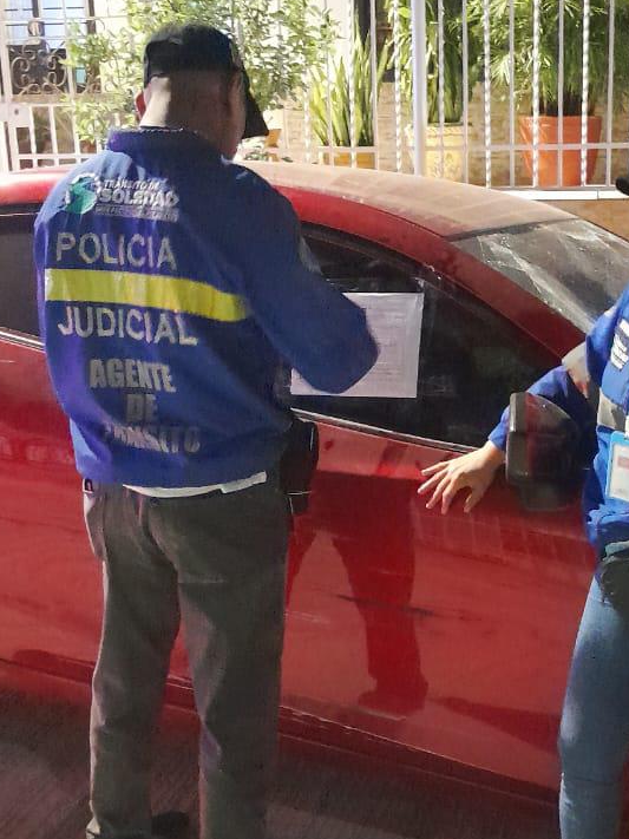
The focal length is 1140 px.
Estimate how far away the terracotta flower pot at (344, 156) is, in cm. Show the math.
Endpoints: (321, 157), (375, 157)
True size: about 37.8 cm
Size in the image = 375 - 321 = 54 px
Distance = focal length * true size / size in the image = 1140 * 37.8 / 54 = 798.0 cm
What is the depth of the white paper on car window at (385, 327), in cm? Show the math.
Endpoints: (291, 373), (418, 373)
True size: about 27.1 cm
Size in the image = 418 - 291 = 127 px
Distance = focal length * true size / size in the image = 1140 * 27.1 / 127 = 243.3 cm
